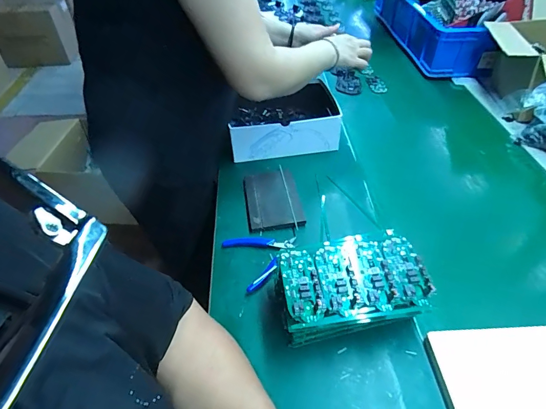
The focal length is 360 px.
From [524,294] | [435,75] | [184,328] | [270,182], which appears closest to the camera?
[184,328]

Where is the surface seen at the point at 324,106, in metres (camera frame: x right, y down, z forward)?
(0.122, -0.233, 0.855)

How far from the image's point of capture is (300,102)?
0.867 m

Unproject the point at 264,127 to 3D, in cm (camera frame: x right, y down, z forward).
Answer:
(-1.8, -15.5, 72.2)

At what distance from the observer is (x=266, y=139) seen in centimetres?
74.2

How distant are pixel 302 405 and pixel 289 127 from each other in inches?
19.35

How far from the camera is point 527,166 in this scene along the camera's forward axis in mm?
869

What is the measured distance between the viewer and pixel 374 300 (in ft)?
1.484

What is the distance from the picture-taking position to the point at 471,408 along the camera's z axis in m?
0.437

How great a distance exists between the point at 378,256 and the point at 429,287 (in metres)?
0.074

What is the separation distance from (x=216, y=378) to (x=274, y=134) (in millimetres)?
480

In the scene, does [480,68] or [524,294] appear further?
[480,68]

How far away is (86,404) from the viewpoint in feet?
0.751

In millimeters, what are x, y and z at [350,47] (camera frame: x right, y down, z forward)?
(156, -316, 723)

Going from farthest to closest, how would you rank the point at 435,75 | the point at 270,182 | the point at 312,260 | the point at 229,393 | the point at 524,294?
1. the point at 435,75
2. the point at 524,294
3. the point at 270,182
4. the point at 312,260
5. the point at 229,393

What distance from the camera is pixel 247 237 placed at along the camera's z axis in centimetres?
61.8

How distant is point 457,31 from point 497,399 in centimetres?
94.1

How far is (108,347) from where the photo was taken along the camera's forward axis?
10.23 inches

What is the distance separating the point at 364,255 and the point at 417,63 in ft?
2.834

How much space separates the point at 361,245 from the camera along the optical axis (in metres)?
0.503

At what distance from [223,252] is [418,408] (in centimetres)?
35.3

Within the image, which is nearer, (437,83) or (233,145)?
(233,145)

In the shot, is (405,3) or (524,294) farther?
(405,3)
